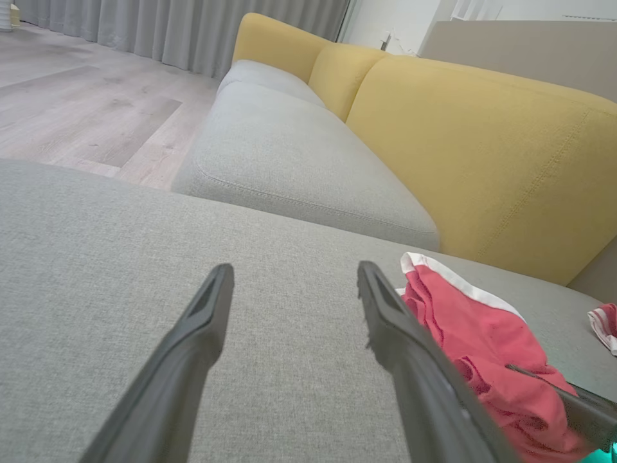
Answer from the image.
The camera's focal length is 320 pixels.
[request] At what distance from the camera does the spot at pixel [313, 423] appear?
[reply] Around 0.182 m
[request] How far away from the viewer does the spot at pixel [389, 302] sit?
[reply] Around 0.088 m
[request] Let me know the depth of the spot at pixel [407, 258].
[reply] Around 0.270 m
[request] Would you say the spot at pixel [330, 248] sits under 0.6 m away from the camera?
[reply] Yep
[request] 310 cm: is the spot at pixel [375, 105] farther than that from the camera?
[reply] Nope
